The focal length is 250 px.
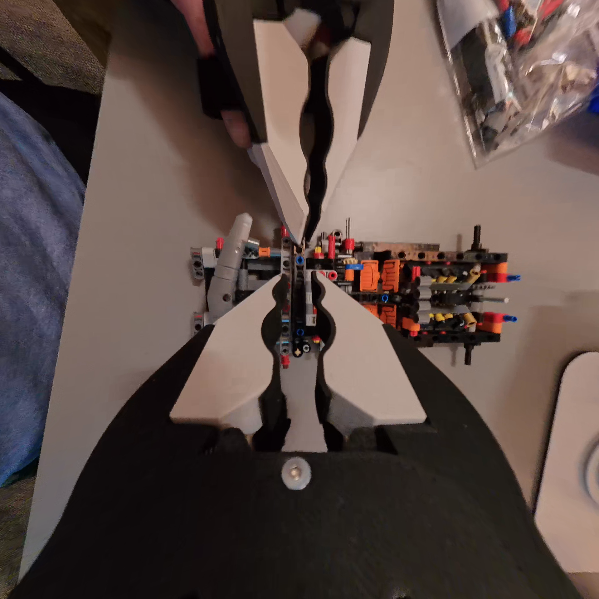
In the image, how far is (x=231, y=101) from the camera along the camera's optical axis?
124 millimetres

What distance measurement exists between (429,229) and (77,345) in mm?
303

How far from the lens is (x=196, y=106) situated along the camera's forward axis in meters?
0.193

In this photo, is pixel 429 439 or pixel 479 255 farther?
pixel 479 255

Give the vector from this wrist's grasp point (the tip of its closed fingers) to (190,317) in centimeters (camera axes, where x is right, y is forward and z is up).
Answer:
(-8.9, 5.2, -2.9)

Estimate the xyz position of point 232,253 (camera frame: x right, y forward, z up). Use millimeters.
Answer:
(-44, 166, 31)

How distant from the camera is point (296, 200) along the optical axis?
0.475 feet

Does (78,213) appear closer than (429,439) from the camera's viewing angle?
No

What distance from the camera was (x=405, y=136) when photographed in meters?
0.213

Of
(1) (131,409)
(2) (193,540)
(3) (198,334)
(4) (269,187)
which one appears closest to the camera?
(2) (193,540)

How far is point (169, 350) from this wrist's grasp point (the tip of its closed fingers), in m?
0.131

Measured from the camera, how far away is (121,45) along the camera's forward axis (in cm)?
18.4

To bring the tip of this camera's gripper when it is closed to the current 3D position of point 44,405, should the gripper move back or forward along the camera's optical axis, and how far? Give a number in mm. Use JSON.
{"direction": "forward", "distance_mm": 43}

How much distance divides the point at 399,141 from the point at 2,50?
90.2 cm

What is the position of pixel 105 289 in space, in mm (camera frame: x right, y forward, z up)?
(-151, 195, 8)

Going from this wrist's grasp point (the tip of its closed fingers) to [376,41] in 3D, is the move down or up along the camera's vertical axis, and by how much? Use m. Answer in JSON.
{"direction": "up", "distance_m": 0.115}

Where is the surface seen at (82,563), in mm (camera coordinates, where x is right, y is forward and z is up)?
(-33, 39, -41)

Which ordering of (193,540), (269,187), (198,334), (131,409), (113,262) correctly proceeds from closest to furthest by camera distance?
(193,540), (131,409), (198,334), (269,187), (113,262)

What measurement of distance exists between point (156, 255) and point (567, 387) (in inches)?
15.48

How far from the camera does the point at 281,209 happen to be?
0.150 metres

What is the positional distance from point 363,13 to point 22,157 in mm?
244

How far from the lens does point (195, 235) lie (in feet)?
0.657

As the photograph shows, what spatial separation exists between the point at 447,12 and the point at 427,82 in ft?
0.154

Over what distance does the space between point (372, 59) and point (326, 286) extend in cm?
12.1

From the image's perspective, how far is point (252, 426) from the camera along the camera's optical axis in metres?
0.071

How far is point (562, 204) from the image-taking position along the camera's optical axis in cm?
23.3

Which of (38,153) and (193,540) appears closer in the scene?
(193,540)
